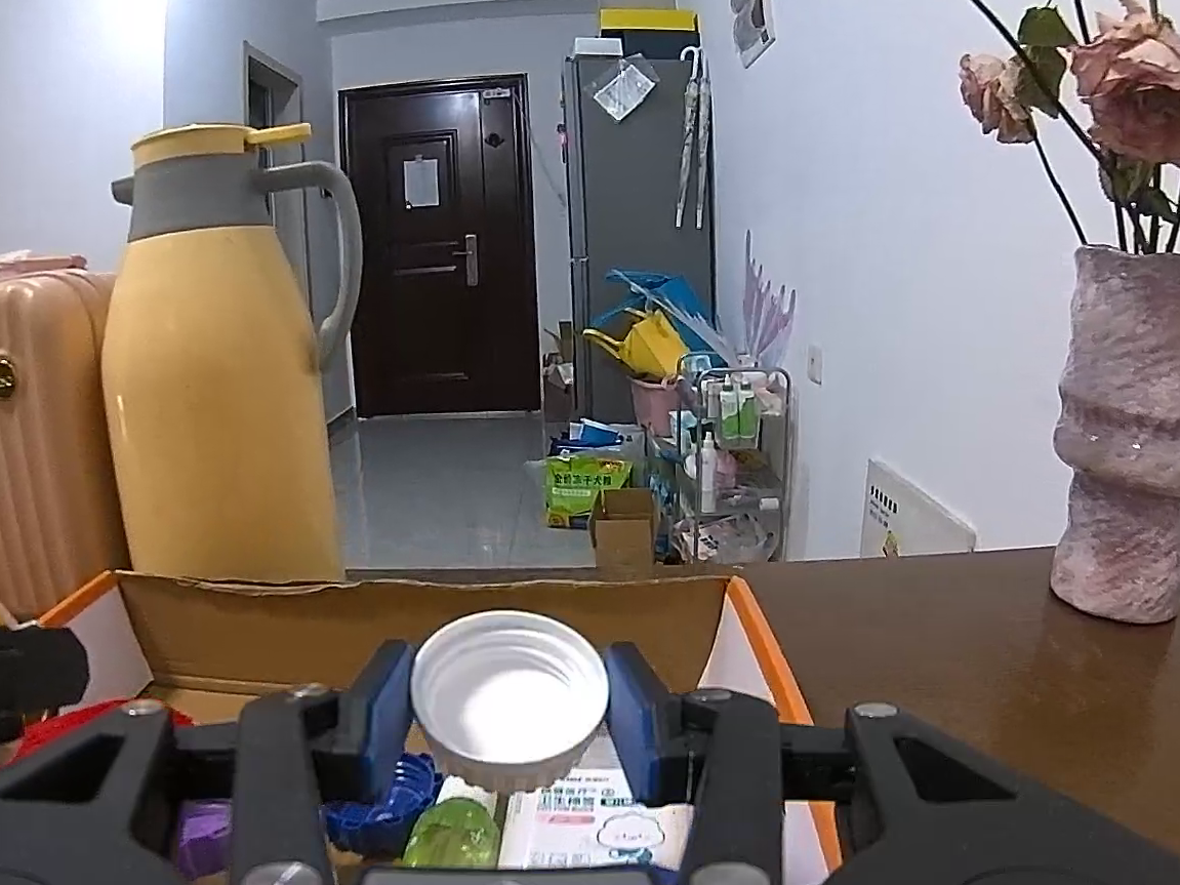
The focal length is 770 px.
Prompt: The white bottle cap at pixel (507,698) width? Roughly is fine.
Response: 4cm

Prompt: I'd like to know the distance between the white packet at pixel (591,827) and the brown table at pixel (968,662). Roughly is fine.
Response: About 28cm apart.

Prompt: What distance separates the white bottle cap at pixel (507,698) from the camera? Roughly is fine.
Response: 14cm or so.

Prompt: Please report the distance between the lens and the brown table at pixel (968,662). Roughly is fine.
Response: The depth is 38cm.

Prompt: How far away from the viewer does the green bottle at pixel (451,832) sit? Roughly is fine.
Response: Around 25cm.

